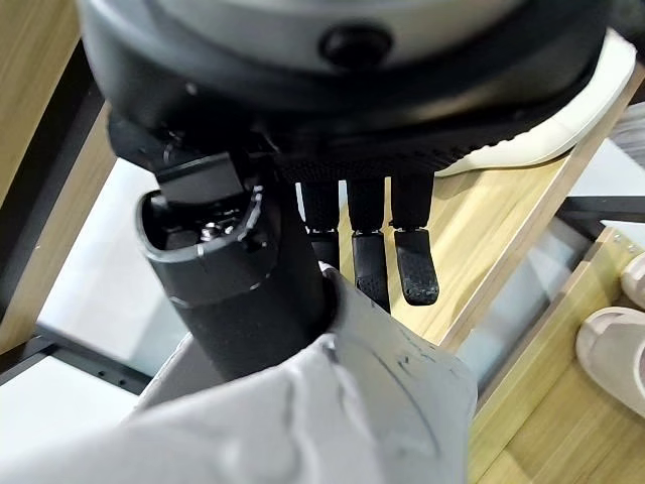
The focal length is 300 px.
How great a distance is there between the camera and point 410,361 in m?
0.073

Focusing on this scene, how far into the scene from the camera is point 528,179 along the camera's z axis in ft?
0.645

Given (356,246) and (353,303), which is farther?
(356,246)

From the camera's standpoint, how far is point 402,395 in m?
0.063

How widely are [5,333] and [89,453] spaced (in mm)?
485

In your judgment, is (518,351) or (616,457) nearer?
(616,457)

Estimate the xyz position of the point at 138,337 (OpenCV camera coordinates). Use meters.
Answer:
(-0.279, 0.129, 0.455)

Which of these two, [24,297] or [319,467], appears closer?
[319,467]

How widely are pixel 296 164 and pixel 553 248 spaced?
0.511 meters

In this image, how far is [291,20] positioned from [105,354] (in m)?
0.565

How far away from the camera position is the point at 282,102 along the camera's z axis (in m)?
0.046

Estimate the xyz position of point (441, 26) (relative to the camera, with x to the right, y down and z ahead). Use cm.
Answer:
(1.6, -3.0, 4.0)

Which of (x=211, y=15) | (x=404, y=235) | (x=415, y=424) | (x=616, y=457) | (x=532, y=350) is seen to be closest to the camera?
(x=211, y=15)

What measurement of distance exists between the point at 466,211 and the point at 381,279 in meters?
0.135

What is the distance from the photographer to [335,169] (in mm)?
72

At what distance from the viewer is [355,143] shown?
0.056m

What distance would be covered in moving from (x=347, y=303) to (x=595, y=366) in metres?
0.471

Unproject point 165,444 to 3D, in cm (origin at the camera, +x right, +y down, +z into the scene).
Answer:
(-2.3, 2.8, 4.4)

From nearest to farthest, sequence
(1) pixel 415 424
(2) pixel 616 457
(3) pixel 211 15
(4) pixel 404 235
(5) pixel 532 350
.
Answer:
(3) pixel 211 15
(1) pixel 415 424
(4) pixel 404 235
(2) pixel 616 457
(5) pixel 532 350

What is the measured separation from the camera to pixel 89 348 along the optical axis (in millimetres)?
456

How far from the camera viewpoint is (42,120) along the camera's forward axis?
25.6 cm

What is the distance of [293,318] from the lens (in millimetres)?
65
